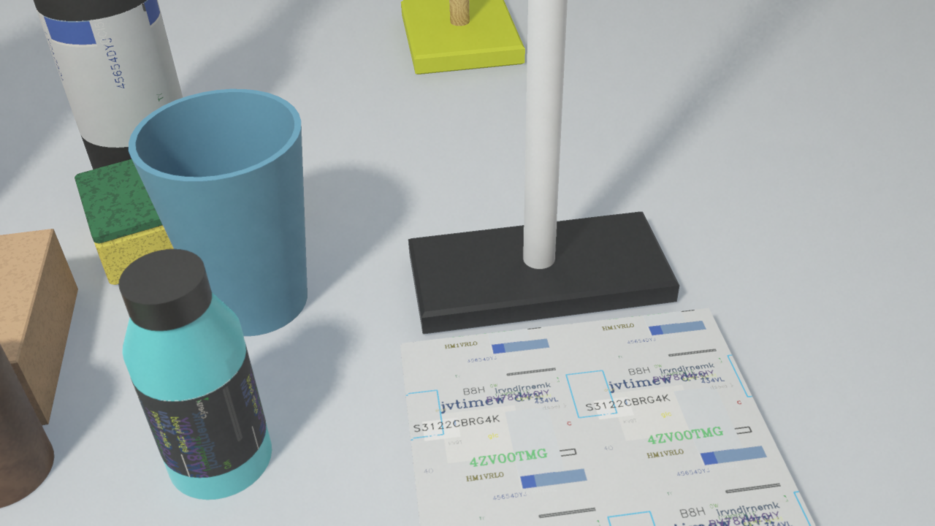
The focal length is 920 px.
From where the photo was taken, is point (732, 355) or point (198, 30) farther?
point (198, 30)

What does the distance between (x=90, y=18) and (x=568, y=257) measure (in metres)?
0.268

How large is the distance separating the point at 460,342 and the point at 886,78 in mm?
385

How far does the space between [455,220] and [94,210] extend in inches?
7.50

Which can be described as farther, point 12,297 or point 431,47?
point 431,47

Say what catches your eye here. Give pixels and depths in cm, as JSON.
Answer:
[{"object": "bottle", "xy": [193, 376], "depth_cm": 33.1}]

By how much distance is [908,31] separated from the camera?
0.672 m

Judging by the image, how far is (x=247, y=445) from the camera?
36.9 centimetres

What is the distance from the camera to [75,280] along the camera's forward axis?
484 mm

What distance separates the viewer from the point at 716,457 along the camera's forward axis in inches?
14.59

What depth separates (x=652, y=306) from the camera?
0.458 metres

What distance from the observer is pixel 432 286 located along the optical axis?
0.451m

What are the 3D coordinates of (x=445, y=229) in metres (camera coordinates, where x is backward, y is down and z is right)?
(-0.509, -0.019, -0.012)

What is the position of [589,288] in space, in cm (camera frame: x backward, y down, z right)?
(-44.7, 1.3, 6.0)

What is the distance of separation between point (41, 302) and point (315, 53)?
1.030 ft

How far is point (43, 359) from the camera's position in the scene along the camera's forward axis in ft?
1.355

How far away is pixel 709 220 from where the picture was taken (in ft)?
1.671

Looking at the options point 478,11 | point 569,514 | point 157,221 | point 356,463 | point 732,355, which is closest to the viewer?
point 569,514
